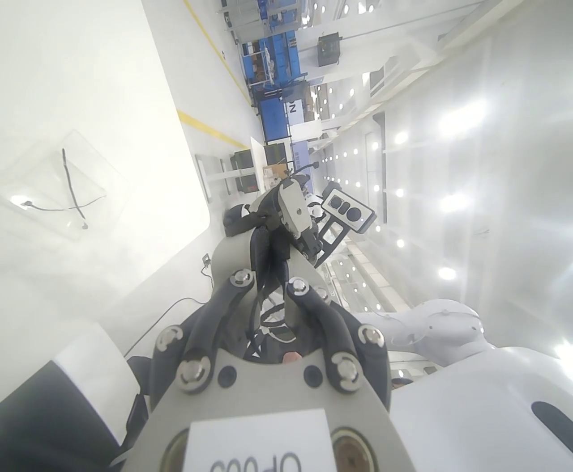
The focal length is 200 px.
Query: depth check: the surface at (439, 163) vs the surface at (487, 111), which is farther
Options: the surface at (439, 163) | the surface at (487, 111)
Result: the surface at (439, 163)
Query: What margin of depth does the surface at (491, 246) have over the surface at (194, 46)?
Options: 0.56 metres | 1.03 metres | 3.50 metres | 1.90 metres
Result: 1.03 metres
Query: Compare the surface at (201, 64) with the surface at (343, 89): which one is closer to the camera?
Options: the surface at (343, 89) | the surface at (201, 64)
Result: the surface at (201, 64)
